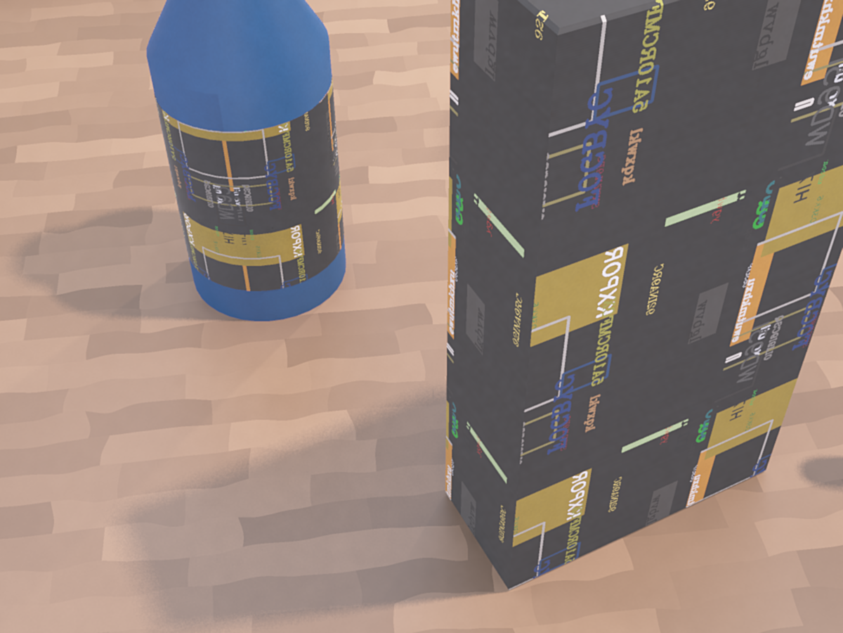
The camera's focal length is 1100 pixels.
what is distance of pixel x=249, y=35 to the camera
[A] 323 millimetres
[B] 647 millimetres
A

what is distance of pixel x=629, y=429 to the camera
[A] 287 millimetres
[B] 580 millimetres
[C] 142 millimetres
A

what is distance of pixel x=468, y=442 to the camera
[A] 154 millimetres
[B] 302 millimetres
B

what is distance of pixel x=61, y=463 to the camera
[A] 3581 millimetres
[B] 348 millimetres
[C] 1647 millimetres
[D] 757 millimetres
B

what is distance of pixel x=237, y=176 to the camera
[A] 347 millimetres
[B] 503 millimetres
A

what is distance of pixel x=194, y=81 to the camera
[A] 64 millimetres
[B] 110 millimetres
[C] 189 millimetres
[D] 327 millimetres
D

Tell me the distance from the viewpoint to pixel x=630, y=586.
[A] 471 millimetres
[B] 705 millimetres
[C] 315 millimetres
C

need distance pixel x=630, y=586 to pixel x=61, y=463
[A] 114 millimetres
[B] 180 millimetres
B

